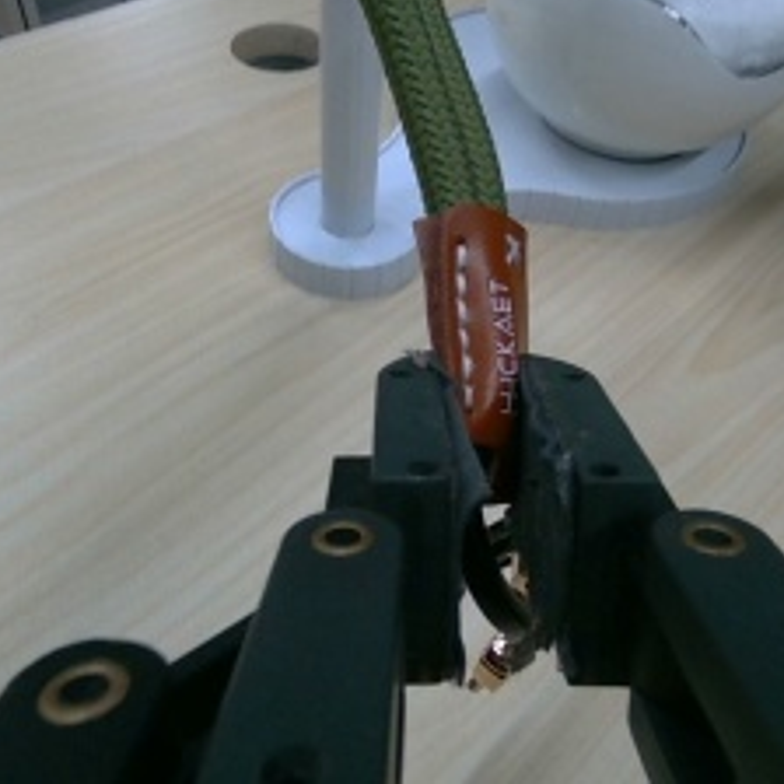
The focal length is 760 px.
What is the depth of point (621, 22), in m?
0.256
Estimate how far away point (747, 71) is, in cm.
27.3
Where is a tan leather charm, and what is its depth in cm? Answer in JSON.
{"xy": [474, 239], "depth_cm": 9.1}
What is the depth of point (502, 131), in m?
0.324
